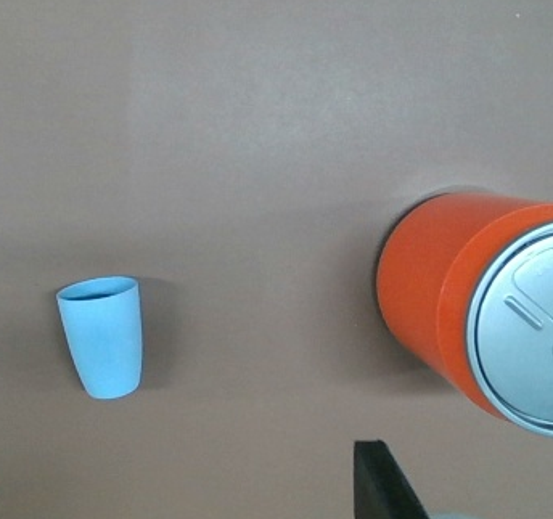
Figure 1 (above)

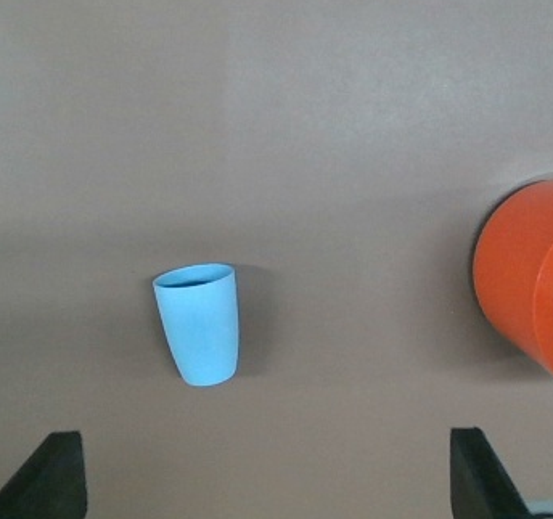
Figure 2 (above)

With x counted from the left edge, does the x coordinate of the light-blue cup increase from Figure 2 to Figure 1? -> no
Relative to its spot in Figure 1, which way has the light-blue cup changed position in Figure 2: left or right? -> right
